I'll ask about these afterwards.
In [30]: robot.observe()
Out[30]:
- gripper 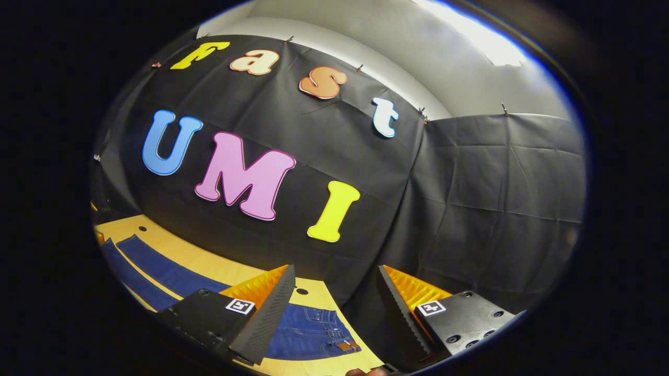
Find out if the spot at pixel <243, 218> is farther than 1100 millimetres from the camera no
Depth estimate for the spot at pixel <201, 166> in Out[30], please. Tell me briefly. Close to 503 millimetres.
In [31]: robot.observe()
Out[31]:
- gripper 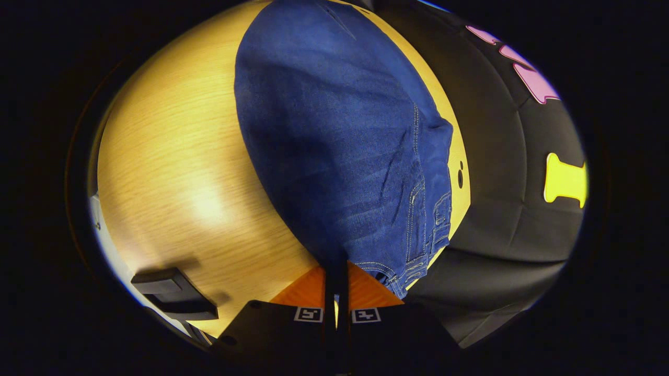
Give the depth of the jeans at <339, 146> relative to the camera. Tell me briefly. I'd estimate 109 millimetres.
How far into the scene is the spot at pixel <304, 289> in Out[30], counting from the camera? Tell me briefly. I'd estimate 579 millimetres.
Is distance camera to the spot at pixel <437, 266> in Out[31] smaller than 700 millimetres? yes
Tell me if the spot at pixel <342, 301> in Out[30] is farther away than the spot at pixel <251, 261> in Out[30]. yes
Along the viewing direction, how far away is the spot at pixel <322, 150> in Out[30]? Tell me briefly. Roughly 672 millimetres.
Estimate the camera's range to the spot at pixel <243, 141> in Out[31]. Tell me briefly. Maybe 87 millimetres.
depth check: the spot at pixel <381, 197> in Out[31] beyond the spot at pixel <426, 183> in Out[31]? no
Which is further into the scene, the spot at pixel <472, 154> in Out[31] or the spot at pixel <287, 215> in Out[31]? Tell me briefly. The spot at pixel <472, 154> in Out[31], by depth.
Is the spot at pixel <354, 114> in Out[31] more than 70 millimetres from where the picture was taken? yes
